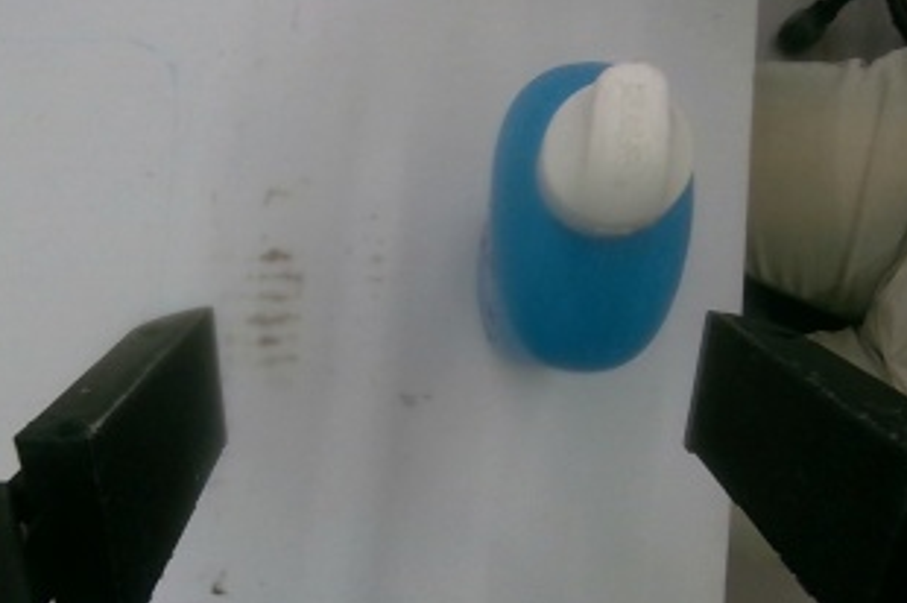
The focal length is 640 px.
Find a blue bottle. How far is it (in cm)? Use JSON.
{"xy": [592, 171], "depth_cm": 13.6}
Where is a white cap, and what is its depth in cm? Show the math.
Position in the image: (618, 144)
Edge pixels: (543, 185), (684, 120)
Span in the image = √((684 - 543)² + (185 - 120)²) = 155 px
Real span ≈ 3.2 cm
Distance from the camera = focal length · real span / span in the image = 640 · 3.2 / 155 = 13.2 cm
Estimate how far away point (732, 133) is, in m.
0.315
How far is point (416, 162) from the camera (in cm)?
33.2
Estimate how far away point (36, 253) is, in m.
0.354
